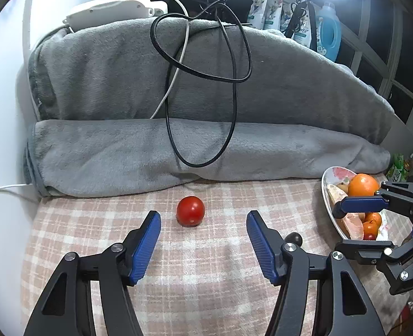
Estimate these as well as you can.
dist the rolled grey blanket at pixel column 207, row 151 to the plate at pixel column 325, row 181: 19 cm
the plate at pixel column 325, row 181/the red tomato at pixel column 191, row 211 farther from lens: the plate
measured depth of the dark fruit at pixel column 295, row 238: 17 cm
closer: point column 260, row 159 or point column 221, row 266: point column 221, row 266
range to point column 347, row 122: 26 cm
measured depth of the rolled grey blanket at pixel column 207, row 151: 21 cm
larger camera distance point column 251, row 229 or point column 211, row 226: point column 211, row 226
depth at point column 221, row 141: 21 cm
